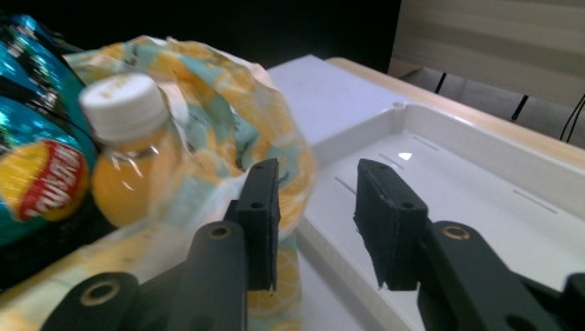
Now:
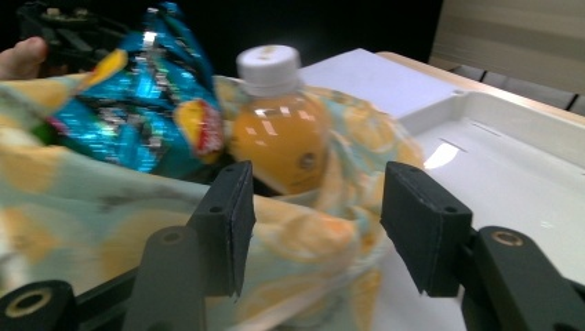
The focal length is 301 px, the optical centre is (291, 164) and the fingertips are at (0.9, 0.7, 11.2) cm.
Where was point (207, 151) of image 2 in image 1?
[47, 208]
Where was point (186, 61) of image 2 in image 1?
[30, 90]
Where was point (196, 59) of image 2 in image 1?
[49, 85]
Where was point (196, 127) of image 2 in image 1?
[28, 180]
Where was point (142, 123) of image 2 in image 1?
out of view
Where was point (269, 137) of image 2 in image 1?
[124, 189]
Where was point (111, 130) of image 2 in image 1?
out of view
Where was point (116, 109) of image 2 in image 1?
out of view
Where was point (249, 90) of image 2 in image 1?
[97, 132]
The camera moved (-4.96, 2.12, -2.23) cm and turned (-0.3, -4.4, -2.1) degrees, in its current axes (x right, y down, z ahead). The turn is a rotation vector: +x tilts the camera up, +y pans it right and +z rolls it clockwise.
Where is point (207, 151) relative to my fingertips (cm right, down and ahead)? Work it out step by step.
Same point in image 1: (47, 208)
Lens distortion: small
Corrected for the turn = (47, 208) rotated by (0.3, 4.4, 2.1) degrees = (82, 196)
Disparity in x = 82 - 207 = -125 px
Pixels from centre = 82 - 291 = -209 px
Depth = (focal length * move right - pixels from centre * move ahead) / disparity = (301 * (-4.96) - (-209) * (-2.23)) / (-125) = (-1492.96 - 466.07) / (-125) = -1959.03 / (-125) = 15.7 cm
Right of the camera = (x - centre x) * depth / focal length = (207 - 291) * 15.7 / 301 = -4.4 cm
Down from the camera = (y - centre y) * depth / focal length = (151 - 164) * 15.7 / 301 = -0.7 cm
Offset = (right, down, depth) - fingertips = (-4.4, -0.7, 15.7) - (0.9, 0.7, 11.2) = (-5.3, -1.4, 4.5) cm
Would the fingertips close on that exact spot? no
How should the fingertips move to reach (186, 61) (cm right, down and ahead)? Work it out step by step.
Same point in image 1: (30, 90)
Lens distortion: small
Corrected for the turn = (30, 90) rotated by (0.3, 4.4, 2.1) degrees = (70, 84)
Disparity in x = 70 - 186 = -116 px
Pixels from centre = 70 - 291 = -221 px
Depth = (focal length * move right - pixels from centre * move ahead) / disparity = (301 * (-4.96) - (-221) * (-2.23)) / (-116) = (-1492.96 - 492.83) / (-116) = -1985.79 / (-116) = 17.1 cm
Right of the camera = (x - centre x) * depth / focal length = (186 - 291) * 17.1 / 301 = -6.0 cm
Down from the camera = (y - centre y) * depth / focal length = (61 - 164) * 17.1 / 301 = -5.9 cm
Offset = (right, down, depth) - fingertips = (-6.0, -5.9, 17.1) - (0.9, 0.7, 11.2) = (-6.9, -6.6, 5.9) cm
Would the fingertips close on that exact spot? no
